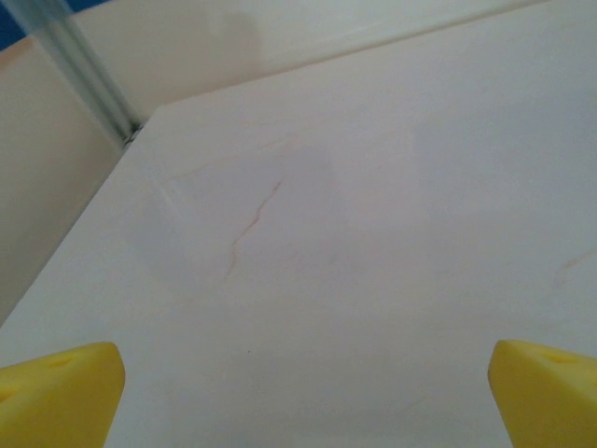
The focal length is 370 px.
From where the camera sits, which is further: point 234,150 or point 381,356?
point 234,150

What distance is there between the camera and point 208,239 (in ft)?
0.90

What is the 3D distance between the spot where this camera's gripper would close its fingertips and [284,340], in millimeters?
103

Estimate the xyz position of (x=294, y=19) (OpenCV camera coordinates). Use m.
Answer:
(-0.006, -0.245, 0.437)

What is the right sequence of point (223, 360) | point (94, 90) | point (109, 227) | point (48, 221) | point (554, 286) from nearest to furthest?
point (554, 286) → point (223, 360) → point (109, 227) → point (48, 221) → point (94, 90)

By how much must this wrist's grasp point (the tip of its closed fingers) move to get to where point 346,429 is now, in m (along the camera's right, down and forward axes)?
(0.018, 0.052, 0.060)

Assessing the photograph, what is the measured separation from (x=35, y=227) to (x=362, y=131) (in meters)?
0.36

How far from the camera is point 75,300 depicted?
270 millimetres

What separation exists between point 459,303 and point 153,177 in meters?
0.31

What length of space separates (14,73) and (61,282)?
271 mm

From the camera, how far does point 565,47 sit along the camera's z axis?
1.015ft

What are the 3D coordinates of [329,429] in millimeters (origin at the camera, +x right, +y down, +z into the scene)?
(13, 88, 156)

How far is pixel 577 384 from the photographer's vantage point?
6.7 cm

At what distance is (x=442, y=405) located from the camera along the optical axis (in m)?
0.15

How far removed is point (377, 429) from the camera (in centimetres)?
15.0

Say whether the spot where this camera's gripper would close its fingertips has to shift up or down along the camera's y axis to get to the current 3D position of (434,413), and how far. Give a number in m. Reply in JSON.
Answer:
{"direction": "down", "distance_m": 0.042}

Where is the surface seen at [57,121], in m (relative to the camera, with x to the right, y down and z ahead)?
(-0.297, -0.125, 0.447)

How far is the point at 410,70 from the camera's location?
36.3 centimetres

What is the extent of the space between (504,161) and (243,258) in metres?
0.18

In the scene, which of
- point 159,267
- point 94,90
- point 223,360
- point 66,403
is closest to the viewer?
point 66,403

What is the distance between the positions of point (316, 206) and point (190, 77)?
1.127ft

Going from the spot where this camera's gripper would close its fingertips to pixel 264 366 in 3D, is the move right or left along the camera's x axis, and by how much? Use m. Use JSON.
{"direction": "left", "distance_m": 0.019}

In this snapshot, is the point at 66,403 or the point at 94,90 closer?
the point at 66,403

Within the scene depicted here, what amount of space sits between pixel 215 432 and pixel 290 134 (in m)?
0.25

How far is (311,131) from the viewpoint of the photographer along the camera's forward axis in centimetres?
33.9

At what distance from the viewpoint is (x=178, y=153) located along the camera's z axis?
39.2 cm

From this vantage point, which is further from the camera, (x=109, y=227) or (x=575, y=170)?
(x=109, y=227)
